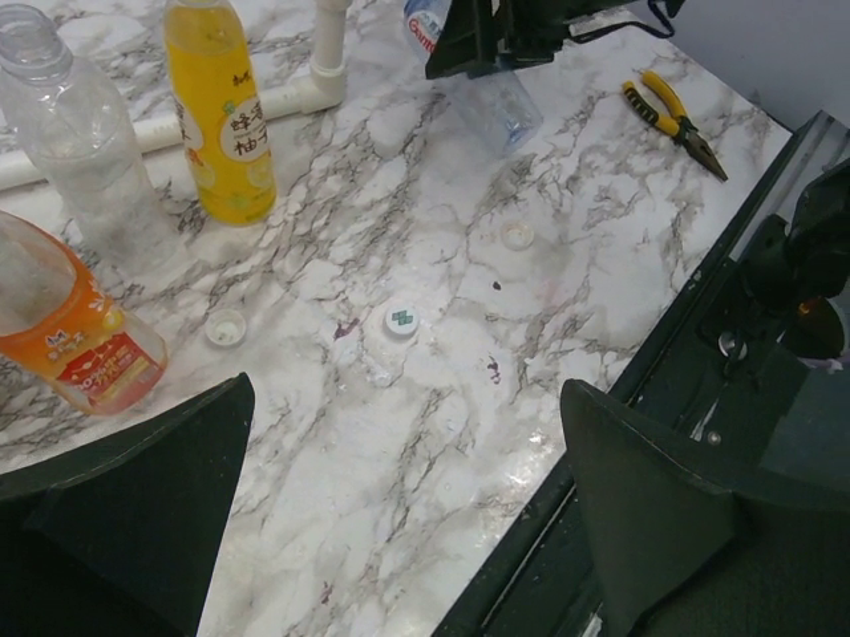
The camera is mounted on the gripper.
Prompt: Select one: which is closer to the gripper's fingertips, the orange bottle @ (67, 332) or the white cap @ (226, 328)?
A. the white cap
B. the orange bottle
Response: B

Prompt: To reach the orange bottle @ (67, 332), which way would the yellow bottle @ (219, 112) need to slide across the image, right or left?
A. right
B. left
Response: B

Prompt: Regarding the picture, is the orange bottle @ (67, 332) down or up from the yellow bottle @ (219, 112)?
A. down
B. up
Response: A

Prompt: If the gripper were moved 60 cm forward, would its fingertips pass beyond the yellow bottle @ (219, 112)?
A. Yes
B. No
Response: A

